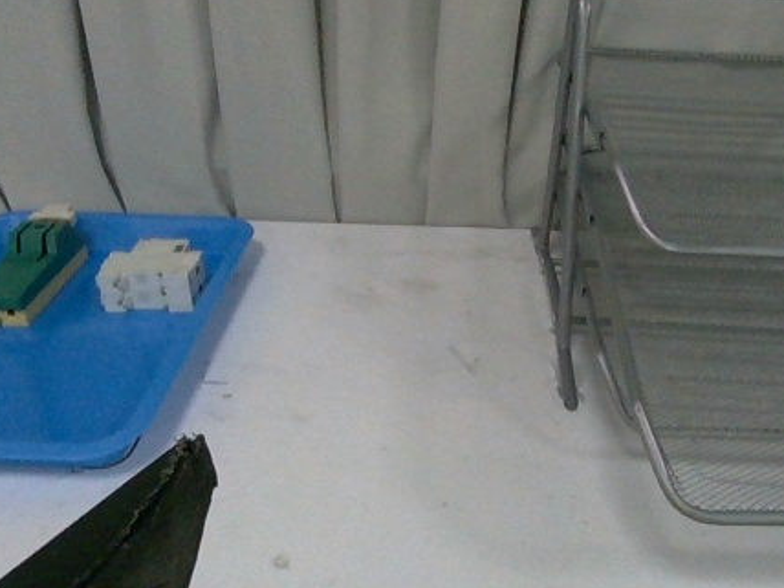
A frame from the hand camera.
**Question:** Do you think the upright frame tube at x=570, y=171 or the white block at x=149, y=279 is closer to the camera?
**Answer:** The upright frame tube.

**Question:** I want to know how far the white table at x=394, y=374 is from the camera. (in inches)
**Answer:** 21.4 inches.

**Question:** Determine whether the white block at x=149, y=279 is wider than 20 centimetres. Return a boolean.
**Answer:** False

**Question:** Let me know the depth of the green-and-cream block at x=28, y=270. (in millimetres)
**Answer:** 616 millimetres.

